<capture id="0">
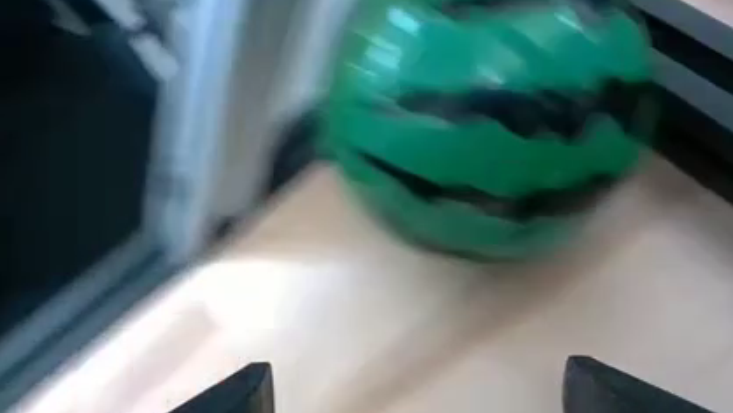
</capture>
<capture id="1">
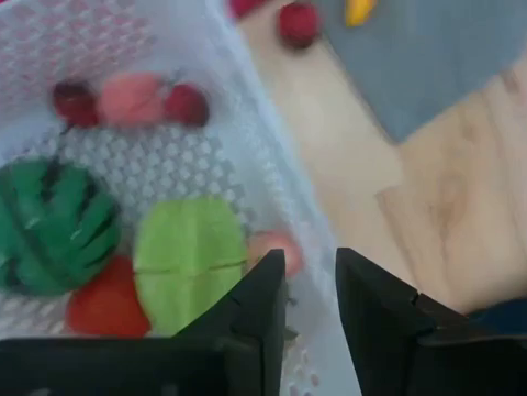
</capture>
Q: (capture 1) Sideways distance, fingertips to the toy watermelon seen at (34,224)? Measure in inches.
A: Looks like 4.3 inches left.
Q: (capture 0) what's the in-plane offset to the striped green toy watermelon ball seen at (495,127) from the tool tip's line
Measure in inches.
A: Slide 0.5 inches right and 1.9 inches up.
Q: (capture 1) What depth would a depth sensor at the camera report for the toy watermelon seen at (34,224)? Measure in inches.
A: Roughly 5.6 inches.
